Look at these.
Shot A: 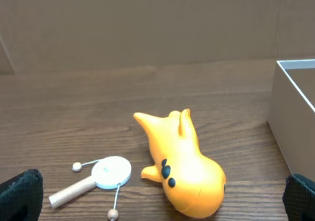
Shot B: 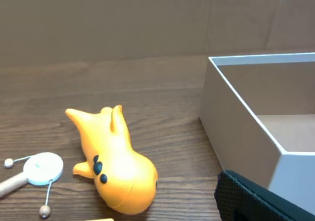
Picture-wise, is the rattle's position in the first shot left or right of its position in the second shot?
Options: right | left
right
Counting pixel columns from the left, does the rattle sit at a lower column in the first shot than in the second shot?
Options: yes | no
no
